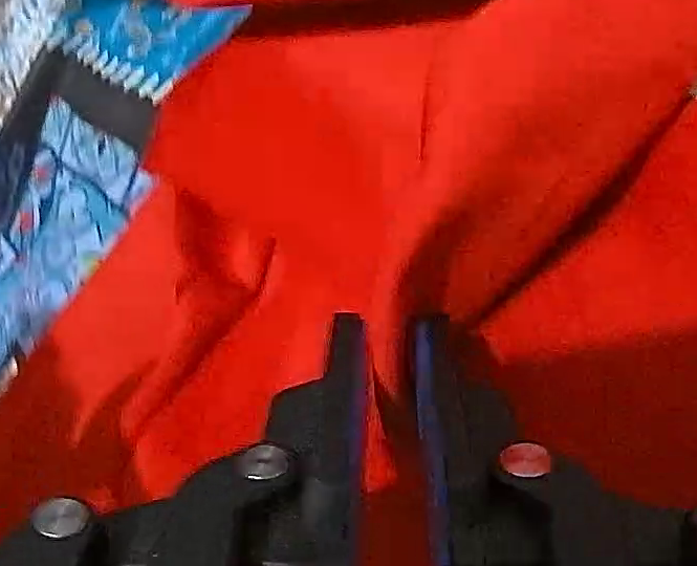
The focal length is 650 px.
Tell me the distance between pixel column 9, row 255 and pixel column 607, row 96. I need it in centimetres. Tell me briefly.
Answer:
~33.5 cm
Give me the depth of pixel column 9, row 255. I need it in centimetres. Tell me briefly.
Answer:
About 33.9 cm from the camera.
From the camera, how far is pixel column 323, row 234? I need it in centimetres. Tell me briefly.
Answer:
Pixel column 323, row 234 sits about 16.9 cm away.
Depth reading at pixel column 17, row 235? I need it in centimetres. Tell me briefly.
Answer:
The camera is 34.4 cm from pixel column 17, row 235.
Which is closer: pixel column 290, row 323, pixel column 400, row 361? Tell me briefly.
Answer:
It looks like pixel column 400, row 361 is nearer.
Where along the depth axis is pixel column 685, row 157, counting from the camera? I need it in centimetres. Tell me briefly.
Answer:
I'd estimate 11.7 cm.
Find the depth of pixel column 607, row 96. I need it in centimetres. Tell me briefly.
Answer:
It's about 11.6 cm away.
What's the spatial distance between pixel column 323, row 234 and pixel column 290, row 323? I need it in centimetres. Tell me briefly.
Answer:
Just about 2.5 cm.
